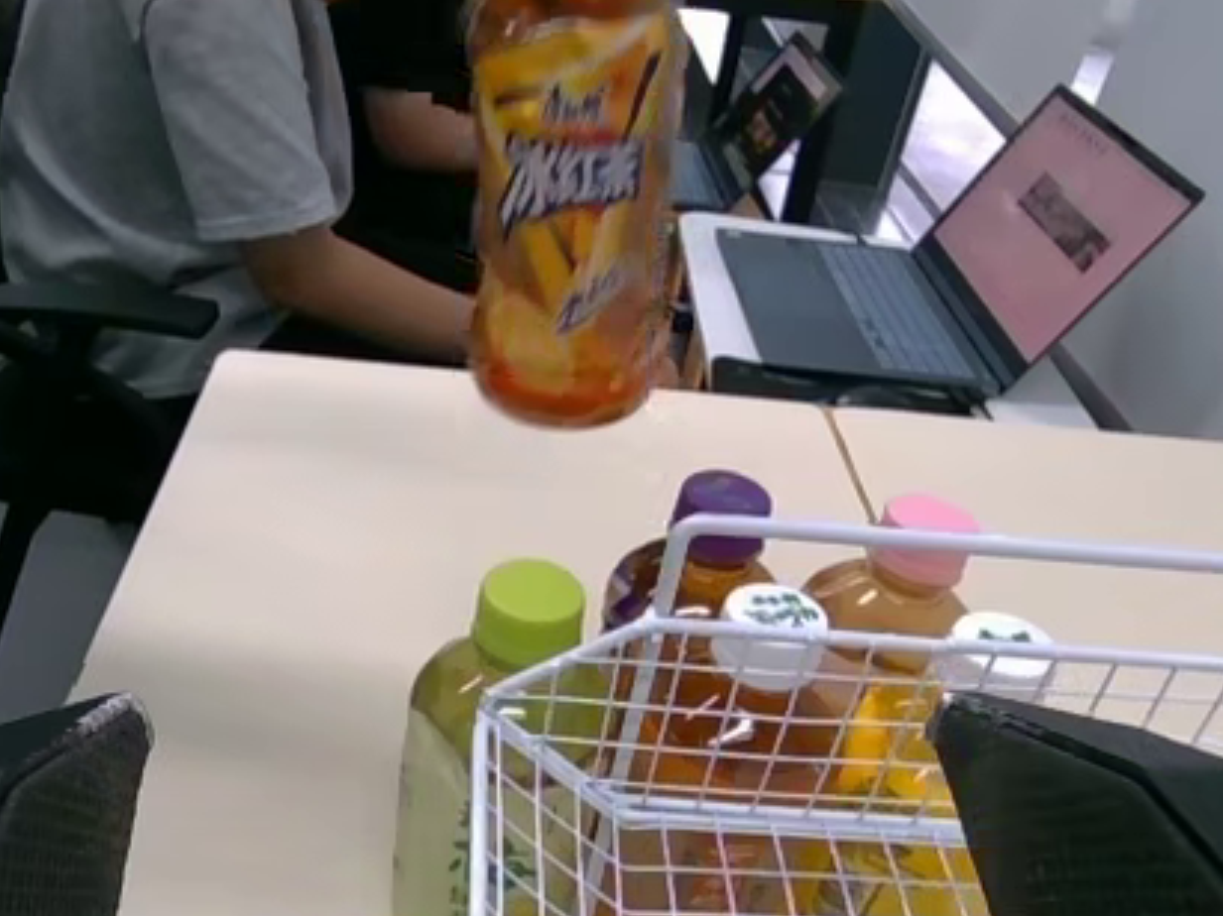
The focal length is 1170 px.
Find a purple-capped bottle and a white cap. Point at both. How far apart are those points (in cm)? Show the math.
Purple-capped bottle: pixel (724, 563), depth: about 37.4 cm
White cap: pixel (775, 667), depth: about 32.3 cm
Difference in the image plane: about 3.2 cm
Depth difference = 37.4 - 32.3 = 5.1 cm
Distance = sqrt(difference in the image plane^2 + depth difference^2) = sqrt(3.2^2 + 5.1^2) = 6.0 cm
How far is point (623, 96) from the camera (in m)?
0.265
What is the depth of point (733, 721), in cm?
33.1
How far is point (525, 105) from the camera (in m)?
0.269
